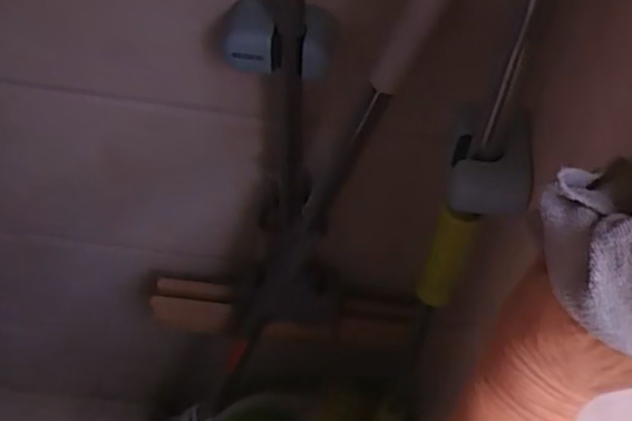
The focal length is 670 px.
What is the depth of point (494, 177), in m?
0.491
